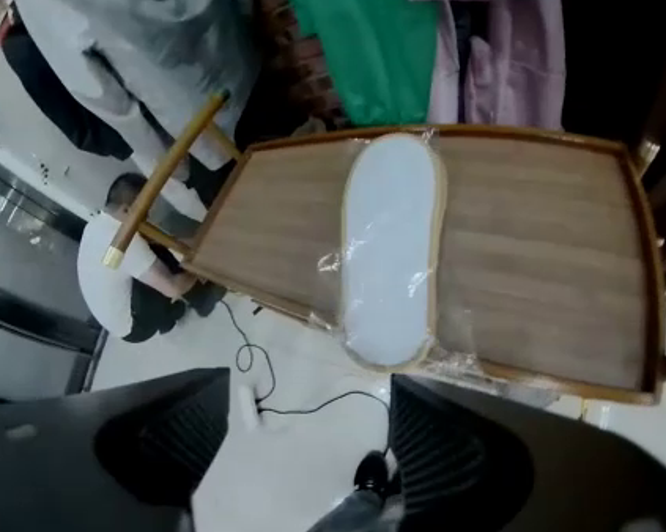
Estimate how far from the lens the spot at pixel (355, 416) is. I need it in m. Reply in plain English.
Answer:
0.793 m or so.
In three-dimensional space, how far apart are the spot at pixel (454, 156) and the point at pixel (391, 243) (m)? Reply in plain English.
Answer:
It's about 0.155 m.
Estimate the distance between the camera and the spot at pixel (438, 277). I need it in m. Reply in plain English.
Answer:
Roughly 0.243 m.
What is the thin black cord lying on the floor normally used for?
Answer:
Carrying electricity or signals
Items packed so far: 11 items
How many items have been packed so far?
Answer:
11 items
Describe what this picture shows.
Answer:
A gripper's two dark jaws point toward a wood-framed board with a pale, rounded, plastic-wrapped item on it, with garments hanging above and a person crouching on the left.
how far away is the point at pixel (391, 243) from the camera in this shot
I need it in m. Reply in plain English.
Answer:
The camera is 0.261 m from the point at pixel (391, 243).
